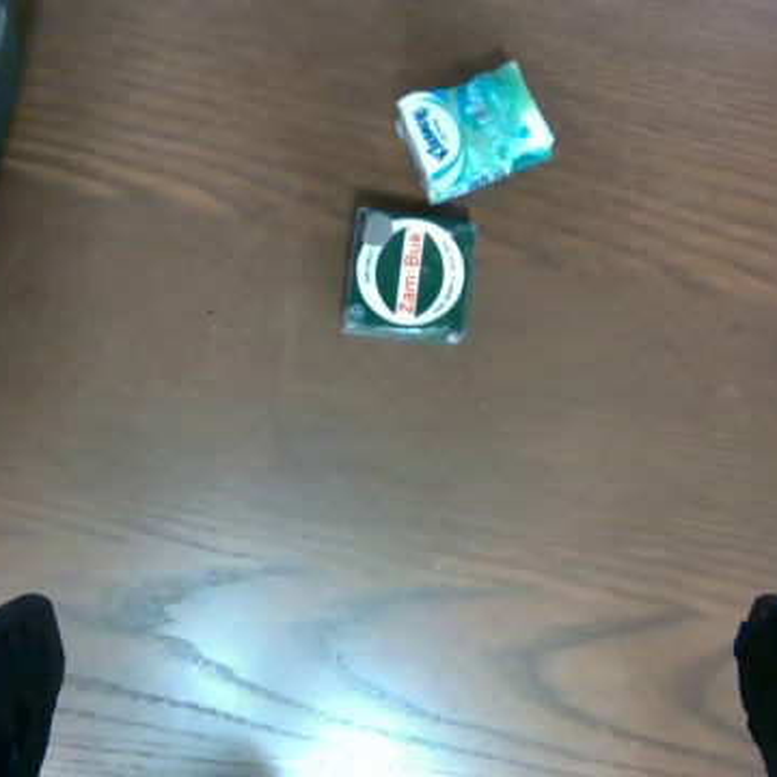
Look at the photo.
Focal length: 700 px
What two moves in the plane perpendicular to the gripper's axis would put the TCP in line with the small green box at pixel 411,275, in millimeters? Right by 8 millimeters, down by 34 millimeters.
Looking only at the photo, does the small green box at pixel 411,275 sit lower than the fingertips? No.
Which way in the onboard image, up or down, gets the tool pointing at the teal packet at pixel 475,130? Up.
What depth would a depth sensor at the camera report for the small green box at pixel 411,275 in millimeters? 362 millimeters.
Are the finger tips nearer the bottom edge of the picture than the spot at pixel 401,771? No.
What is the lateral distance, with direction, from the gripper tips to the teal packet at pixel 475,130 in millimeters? Right by 41 millimeters.
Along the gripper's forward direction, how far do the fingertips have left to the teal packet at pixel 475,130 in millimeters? 310 millimeters.
